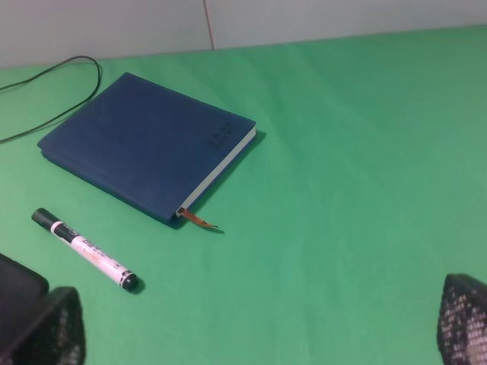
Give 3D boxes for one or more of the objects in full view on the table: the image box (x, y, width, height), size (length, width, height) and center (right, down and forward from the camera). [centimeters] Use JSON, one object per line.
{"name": "black and white marker", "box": [32, 208, 106, 84], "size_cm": [14.2, 1.6, 1.6], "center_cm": [-15.1, 6.3, 44.2]}

